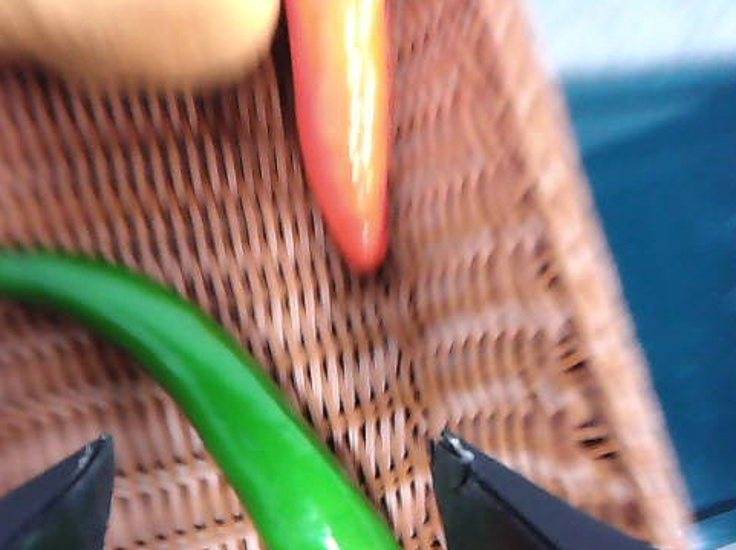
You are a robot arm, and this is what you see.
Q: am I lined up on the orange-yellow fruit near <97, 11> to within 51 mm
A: No.
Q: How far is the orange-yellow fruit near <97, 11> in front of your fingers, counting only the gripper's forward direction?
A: 7.6 cm from the fingertips.
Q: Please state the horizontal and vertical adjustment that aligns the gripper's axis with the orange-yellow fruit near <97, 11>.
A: Go 4.4 cm to the left and 8.1 cm up.
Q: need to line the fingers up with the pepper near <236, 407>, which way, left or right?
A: I'm going with left.
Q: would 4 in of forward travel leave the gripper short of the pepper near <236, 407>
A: No.
